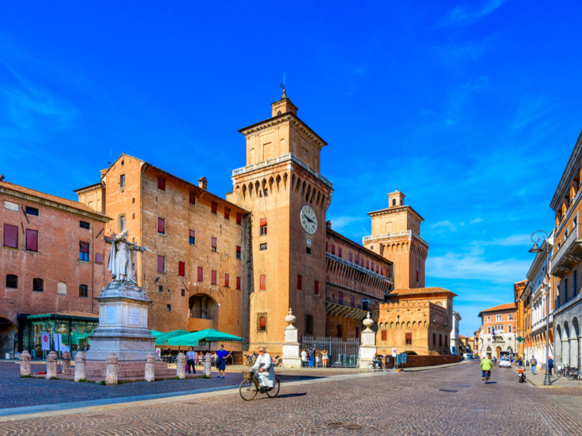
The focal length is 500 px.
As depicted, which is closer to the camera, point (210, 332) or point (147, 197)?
point (210, 332)

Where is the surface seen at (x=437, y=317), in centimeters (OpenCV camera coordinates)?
(2073, 1415, 7054)

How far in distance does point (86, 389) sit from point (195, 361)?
18.7 meters

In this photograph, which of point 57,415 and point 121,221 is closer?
point 57,415

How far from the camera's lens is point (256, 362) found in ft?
48.2

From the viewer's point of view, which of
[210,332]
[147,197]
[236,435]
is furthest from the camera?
[147,197]

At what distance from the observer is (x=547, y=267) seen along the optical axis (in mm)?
40332

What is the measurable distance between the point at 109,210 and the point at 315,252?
2143 centimetres

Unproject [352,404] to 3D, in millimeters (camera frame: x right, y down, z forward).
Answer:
(1715, 5221, 13917)

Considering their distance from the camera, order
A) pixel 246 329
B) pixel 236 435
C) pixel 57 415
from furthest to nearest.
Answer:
pixel 246 329 > pixel 57 415 > pixel 236 435

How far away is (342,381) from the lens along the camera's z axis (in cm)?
2246

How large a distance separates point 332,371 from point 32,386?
60.5 feet

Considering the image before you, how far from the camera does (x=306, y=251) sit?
5094 cm

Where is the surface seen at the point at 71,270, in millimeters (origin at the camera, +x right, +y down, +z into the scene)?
(-16988, 4039, 38216)

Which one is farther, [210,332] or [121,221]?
[121,221]

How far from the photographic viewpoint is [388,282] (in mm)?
78462

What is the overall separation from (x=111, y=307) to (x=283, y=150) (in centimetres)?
3242

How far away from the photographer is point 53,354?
737 inches

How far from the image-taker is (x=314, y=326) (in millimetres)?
51047

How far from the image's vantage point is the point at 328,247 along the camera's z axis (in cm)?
6069

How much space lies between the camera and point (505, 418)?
39.3ft

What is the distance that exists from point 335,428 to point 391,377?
61.5 ft

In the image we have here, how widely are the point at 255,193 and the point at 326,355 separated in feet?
63.6
